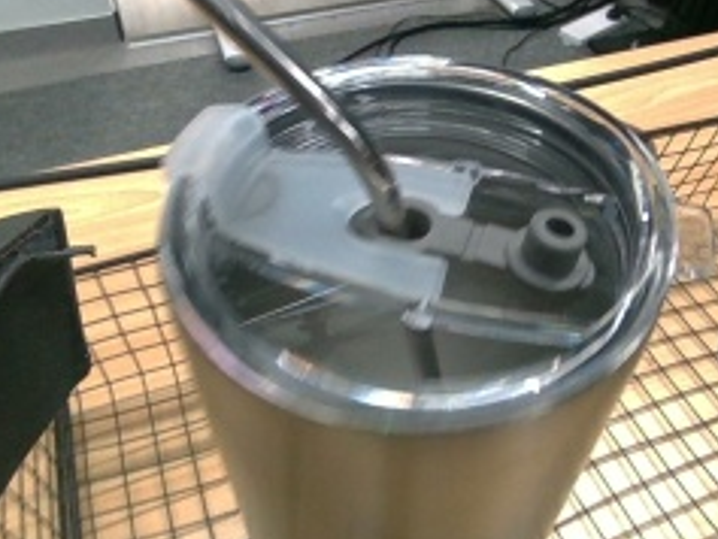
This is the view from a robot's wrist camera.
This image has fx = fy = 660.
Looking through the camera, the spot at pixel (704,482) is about 27 cm away.
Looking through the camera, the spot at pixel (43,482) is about 26 cm away.
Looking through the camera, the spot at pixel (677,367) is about 30 cm away.
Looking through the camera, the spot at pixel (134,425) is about 29 cm away.
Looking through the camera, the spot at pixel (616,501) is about 26 cm away.
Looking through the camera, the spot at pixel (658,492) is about 27 cm away.
